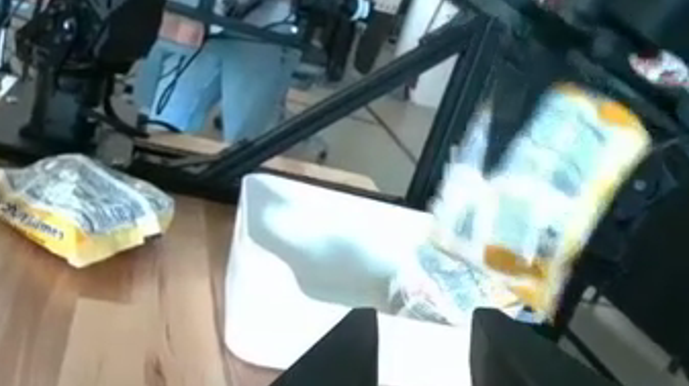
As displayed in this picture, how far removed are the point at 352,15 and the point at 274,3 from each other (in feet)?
1.00

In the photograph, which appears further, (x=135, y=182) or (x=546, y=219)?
(x=135, y=182)

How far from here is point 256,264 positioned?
16.04 inches

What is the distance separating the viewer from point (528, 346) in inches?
3.47

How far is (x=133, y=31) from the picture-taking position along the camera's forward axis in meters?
0.57

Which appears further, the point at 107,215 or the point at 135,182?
the point at 135,182

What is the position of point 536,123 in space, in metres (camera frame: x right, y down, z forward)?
(0.104, -0.037, 0.355)

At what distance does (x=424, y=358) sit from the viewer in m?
0.44

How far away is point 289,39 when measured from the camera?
1838 mm

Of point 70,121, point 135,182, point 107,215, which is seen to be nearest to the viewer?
point 107,215

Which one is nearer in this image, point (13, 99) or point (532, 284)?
point (532, 284)

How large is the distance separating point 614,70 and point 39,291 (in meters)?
0.37

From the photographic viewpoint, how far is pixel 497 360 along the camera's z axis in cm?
8.6

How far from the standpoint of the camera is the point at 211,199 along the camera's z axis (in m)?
0.65

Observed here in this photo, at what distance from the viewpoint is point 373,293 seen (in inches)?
21.32

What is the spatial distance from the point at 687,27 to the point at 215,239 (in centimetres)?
39.6

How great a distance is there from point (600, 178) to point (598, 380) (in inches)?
10.87

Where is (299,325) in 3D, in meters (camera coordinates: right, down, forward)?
(-0.028, 0.084, 0.415)

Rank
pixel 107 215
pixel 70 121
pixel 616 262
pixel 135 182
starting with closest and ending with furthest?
pixel 107 215 < pixel 135 182 < pixel 70 121 < pixel 616 262

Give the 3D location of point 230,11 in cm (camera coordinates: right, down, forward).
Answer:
(-30.9, -49.3, 184.2)

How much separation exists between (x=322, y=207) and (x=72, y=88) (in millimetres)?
245

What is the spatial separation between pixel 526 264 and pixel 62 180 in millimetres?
345

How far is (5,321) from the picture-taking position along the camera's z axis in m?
0.39
